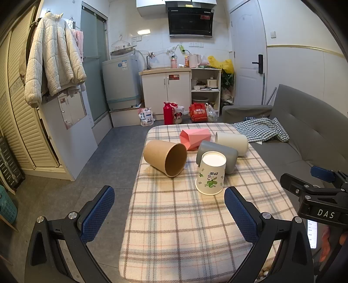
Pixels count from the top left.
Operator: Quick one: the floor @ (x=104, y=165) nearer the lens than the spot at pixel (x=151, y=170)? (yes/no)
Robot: no
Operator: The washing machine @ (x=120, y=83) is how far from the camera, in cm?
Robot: 168.1cm
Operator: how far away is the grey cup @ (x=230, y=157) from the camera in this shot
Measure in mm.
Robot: 307mm
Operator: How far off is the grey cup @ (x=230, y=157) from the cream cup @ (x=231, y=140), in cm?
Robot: 8.3cm
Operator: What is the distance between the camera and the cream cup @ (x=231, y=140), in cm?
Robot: 36.8cm
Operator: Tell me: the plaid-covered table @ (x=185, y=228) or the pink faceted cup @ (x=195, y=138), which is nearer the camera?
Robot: the plaid-covered table
